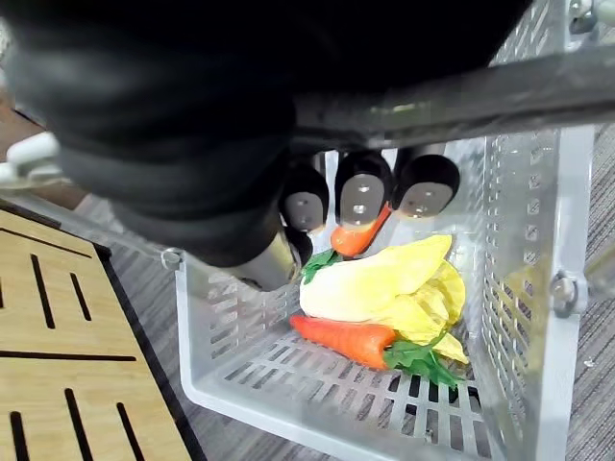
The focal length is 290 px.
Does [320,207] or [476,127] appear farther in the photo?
[320,207]

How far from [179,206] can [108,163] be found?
0.015 metres

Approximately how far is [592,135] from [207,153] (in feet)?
0.404

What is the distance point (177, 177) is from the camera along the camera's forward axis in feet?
0.188

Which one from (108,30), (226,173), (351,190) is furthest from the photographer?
(351,190)

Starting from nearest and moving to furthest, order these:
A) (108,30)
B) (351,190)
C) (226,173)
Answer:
(108,30) < (226,173) < (351,190)

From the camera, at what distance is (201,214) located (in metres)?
0.066

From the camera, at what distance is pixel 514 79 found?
56 millimetres

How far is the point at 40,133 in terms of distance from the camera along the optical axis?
2.217ft

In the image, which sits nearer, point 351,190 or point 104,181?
point 104,181

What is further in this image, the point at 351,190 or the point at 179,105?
the point at 351,190

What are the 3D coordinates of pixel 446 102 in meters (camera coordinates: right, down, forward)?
(0.031, -0.030, 0.062)

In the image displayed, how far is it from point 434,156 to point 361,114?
36 millimetres

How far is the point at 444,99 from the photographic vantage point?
0.062 meters

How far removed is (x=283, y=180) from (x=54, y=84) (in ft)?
0.163

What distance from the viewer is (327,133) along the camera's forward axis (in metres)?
0.072

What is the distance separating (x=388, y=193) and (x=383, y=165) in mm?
11

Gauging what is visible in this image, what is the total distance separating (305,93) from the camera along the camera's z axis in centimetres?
6.4

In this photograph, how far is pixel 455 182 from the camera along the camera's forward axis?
0.092 metres

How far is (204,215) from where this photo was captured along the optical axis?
0.217ft

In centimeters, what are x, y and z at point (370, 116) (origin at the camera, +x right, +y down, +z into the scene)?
(1.7, -3.0, 6.9)

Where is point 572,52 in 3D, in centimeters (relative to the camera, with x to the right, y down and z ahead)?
(5.0, -3.5, 5.2)
